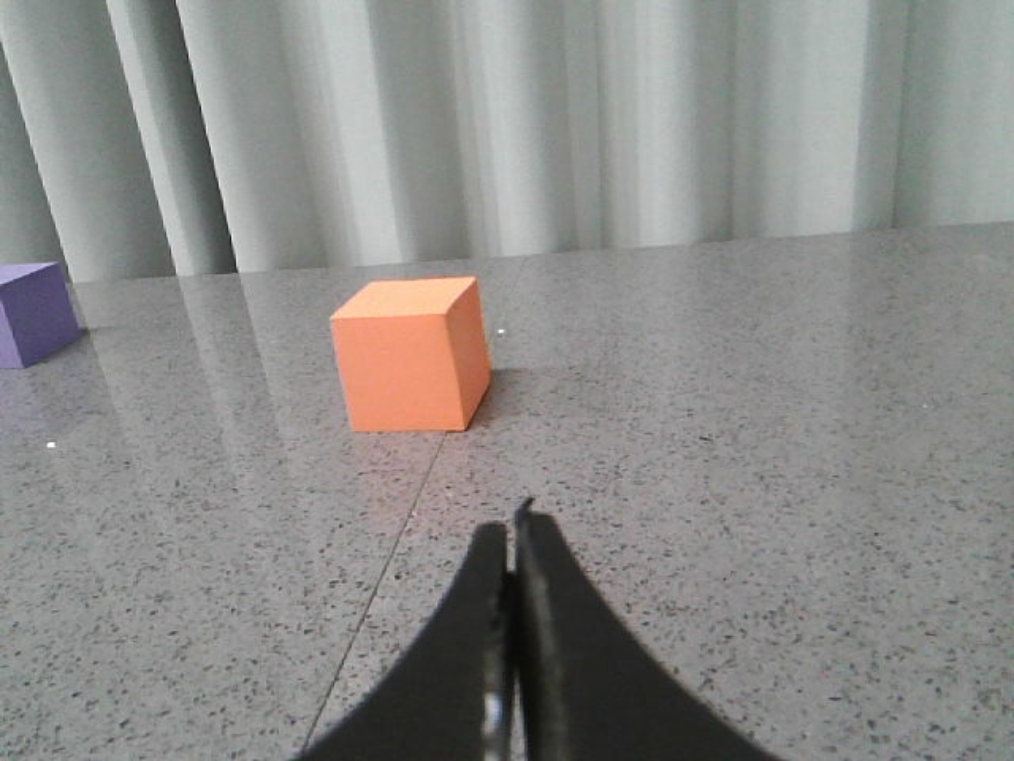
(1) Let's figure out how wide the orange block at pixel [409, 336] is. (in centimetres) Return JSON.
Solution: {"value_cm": 8}
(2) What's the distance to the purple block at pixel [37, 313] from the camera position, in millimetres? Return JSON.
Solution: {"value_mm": 552}
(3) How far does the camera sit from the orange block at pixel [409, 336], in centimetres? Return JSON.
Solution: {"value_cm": 38}
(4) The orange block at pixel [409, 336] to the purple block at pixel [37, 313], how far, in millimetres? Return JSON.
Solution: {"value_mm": 332}
